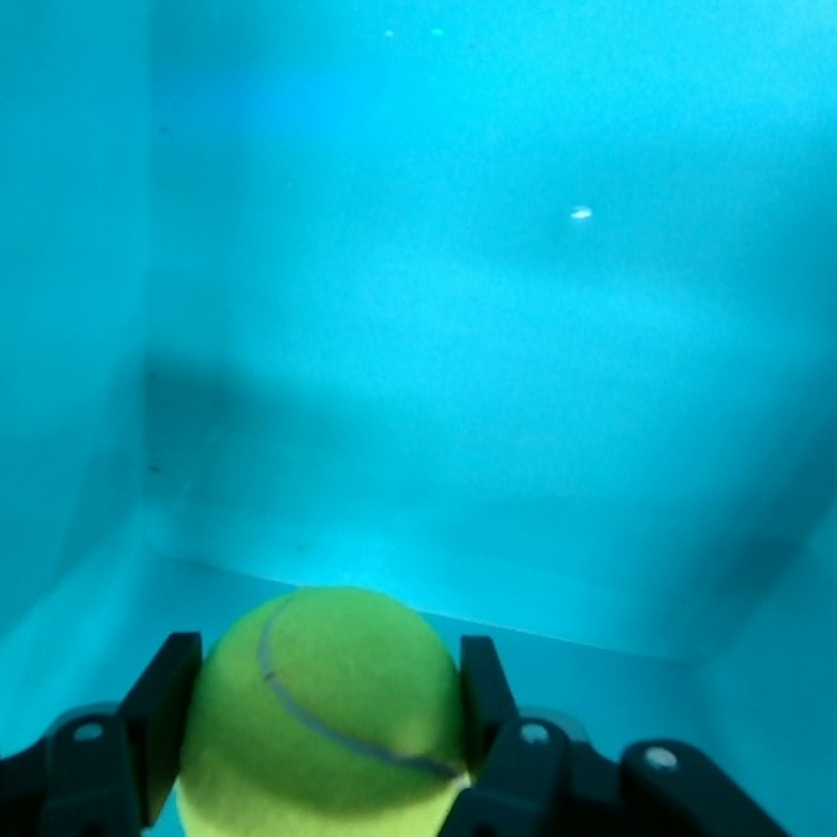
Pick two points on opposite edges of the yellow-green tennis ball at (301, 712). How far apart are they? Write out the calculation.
True span: about 5.3 cm
Opposite edges: (190, 712), (461, 712)
Span in the image = 461 - 190 = 271 px
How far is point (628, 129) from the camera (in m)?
0.161
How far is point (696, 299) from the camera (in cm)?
18.2
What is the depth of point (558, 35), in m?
0.152
